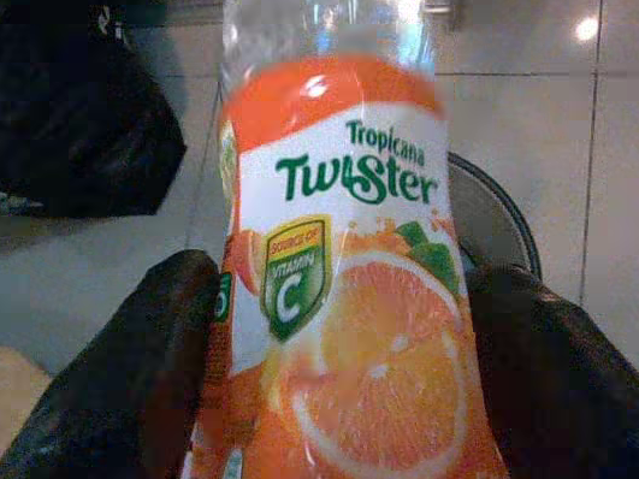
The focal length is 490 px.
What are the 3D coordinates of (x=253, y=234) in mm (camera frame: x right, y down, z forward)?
(-12, -1, 91)

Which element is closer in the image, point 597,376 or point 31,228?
point 597,376

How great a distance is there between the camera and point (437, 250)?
0.281 feet

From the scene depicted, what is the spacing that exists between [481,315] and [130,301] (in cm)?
6.2

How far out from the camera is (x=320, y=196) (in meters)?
0.086

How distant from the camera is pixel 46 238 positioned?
0.837 metres

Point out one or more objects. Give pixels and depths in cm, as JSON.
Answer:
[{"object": "bottle", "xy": [336, 247], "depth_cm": 8.1}]

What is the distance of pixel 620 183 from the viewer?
0.619 m

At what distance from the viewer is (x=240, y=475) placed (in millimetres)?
75

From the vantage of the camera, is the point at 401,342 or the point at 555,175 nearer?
the point at 401,342

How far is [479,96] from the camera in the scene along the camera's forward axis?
678 mm

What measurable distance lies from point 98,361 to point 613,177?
689 millimetres

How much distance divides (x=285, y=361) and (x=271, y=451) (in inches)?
0.51

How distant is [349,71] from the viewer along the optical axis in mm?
93

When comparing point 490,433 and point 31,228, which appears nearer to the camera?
point 490,433

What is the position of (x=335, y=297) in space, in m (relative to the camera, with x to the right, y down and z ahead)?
(0.002, 0.009, 0.078)

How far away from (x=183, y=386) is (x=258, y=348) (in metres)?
0.013

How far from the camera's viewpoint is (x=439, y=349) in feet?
0.253
